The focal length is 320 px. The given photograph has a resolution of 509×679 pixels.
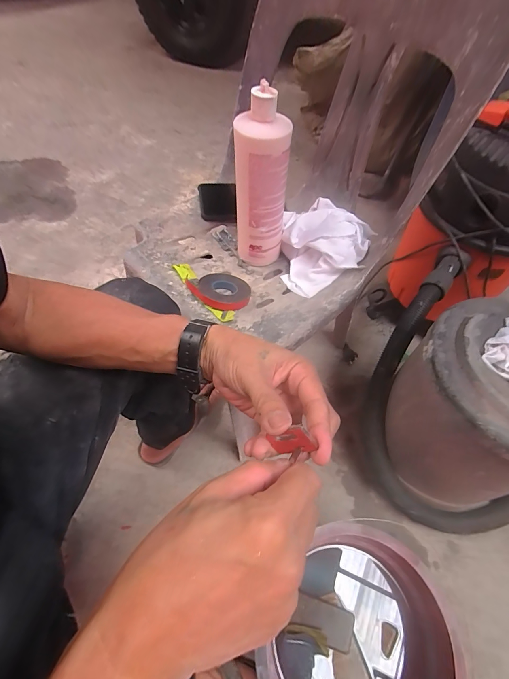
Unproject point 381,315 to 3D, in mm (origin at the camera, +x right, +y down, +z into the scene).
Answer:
(408, -76, 1007)

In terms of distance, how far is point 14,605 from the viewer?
0.311 m

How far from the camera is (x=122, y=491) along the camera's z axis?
0.703m

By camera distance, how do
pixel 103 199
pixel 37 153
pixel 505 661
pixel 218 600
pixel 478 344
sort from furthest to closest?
pixel 37 153 > pixel 103 199 > pixel 505 661 > pixel 478 344 > pixel 218 600

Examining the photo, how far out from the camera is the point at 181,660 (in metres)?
0.145

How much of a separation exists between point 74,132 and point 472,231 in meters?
1.662

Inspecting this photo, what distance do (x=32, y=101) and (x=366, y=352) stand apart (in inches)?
77.72

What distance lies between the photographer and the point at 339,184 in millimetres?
597

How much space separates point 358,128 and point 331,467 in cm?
68.1

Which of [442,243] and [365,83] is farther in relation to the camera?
[442,243]

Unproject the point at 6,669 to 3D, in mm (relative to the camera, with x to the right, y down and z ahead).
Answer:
(-213, 285, 272)

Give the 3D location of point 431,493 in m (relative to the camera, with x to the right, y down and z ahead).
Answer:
(0.361, 0.314, 0.626)

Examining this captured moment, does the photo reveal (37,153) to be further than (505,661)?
Yes

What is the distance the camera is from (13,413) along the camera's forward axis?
392 millimetres

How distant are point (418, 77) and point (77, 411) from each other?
121.9 centimetres

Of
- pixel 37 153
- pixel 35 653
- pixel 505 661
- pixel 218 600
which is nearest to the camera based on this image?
pixel 218 600

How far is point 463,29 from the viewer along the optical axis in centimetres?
38.1

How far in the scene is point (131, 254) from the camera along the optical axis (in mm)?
550

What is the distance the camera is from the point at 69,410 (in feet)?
1.245

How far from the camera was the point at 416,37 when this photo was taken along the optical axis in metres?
0.421

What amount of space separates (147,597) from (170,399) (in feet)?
1.051

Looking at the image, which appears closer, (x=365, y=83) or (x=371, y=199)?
(x=365, y=83)

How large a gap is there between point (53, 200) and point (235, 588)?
1495 millimetres
